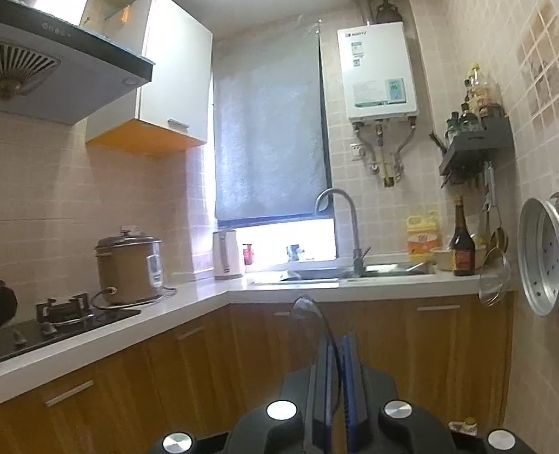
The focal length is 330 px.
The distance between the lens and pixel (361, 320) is 1.05 m.
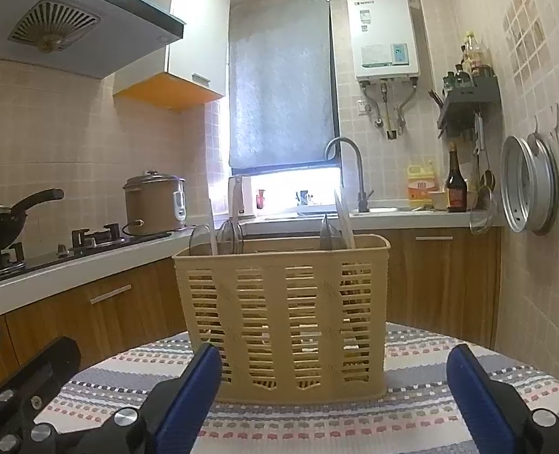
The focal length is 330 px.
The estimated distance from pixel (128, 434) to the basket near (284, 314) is 0.21 m.
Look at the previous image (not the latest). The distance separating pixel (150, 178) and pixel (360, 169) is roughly 1.11 m.
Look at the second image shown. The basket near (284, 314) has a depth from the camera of 0.27 m.
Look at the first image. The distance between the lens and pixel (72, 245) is 1.21 m.
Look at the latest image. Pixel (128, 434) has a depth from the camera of 0.06 m.
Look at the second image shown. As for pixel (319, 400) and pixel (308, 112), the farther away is pixel (308, 112).
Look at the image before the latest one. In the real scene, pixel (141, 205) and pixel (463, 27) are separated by 1.71 m, point to point.
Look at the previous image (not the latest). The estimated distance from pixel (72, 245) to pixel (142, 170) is 0.58 m.
